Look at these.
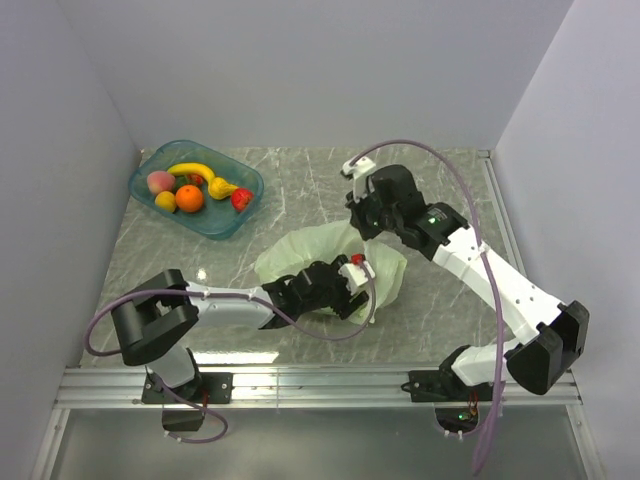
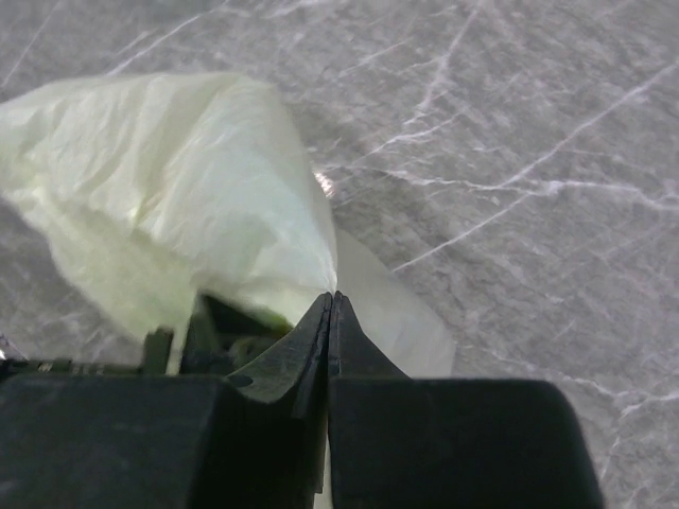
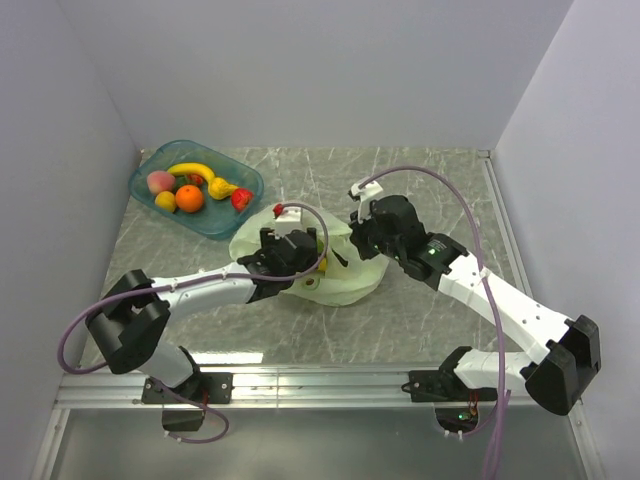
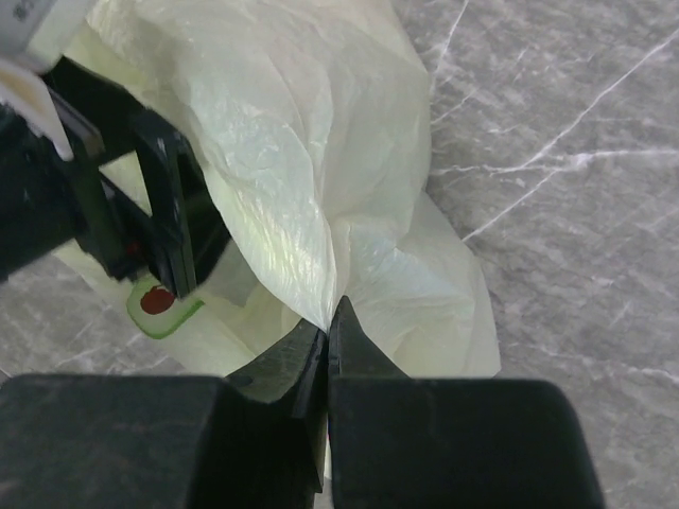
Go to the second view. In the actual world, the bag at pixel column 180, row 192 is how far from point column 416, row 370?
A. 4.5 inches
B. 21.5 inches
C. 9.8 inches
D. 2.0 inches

C

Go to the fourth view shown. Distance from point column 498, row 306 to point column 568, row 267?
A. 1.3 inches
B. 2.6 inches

B

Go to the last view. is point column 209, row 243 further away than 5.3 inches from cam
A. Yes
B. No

A

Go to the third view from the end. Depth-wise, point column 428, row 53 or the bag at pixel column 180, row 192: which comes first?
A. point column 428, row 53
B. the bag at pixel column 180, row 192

B

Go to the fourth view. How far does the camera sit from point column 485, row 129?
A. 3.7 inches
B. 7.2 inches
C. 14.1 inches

C

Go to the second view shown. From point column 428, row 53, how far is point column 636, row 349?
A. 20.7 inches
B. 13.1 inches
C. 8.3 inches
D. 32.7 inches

B

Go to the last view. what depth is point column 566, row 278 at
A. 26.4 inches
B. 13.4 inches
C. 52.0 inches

B

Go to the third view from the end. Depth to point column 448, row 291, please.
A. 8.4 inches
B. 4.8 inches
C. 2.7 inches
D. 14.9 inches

D

